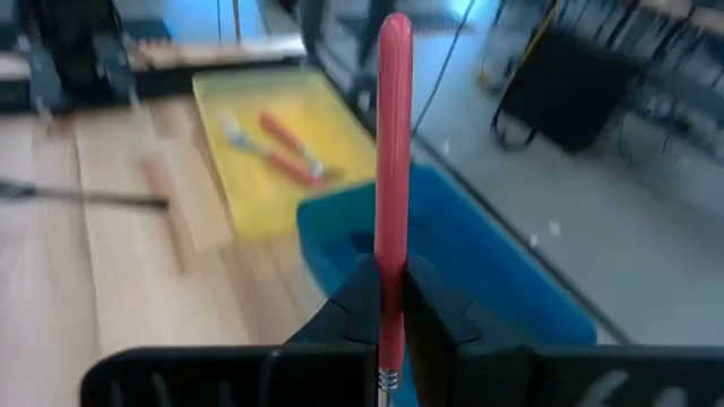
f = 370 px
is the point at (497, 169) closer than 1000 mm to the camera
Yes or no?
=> no
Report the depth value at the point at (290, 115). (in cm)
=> Close to 58.5 cm.
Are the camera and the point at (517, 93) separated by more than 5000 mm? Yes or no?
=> no
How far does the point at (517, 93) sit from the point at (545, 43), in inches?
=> Approximately 12.4 in.
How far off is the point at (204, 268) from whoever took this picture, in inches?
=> The camera is 14.7 in from the point at (204, 268).
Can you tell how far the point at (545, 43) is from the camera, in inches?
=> 81.9 in, roughly.
